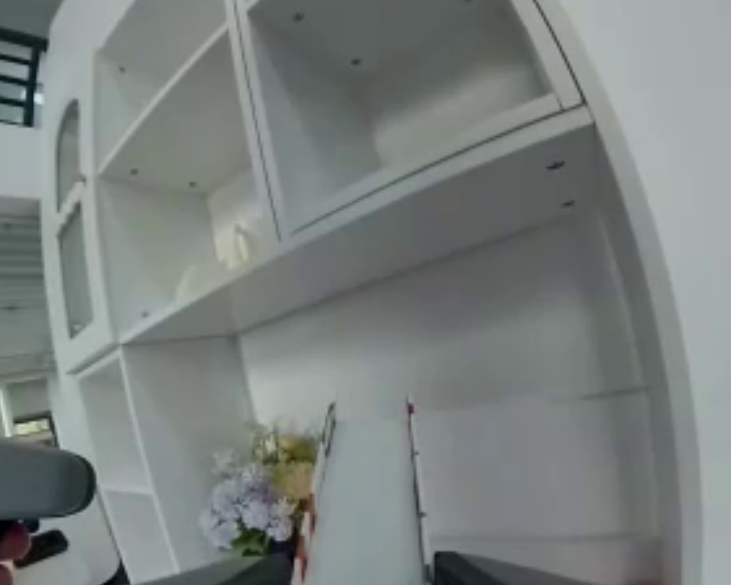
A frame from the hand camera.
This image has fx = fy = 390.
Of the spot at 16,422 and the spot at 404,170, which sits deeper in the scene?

the spot at 16,422

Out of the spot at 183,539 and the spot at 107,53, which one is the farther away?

the spot at 107,53

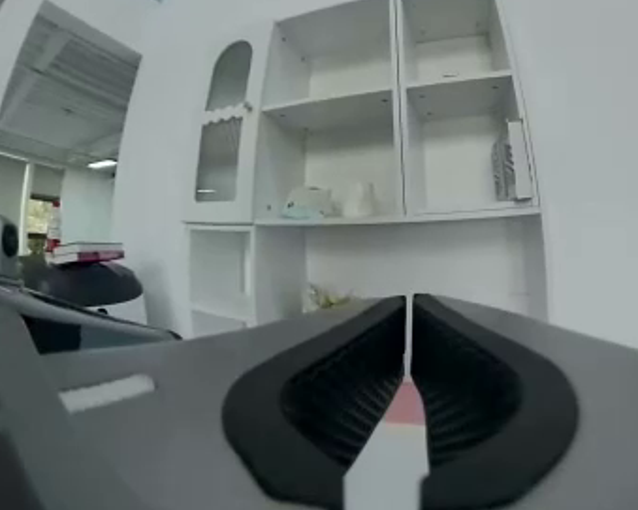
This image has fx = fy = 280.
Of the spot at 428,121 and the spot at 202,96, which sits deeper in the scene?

the spot at 202,96

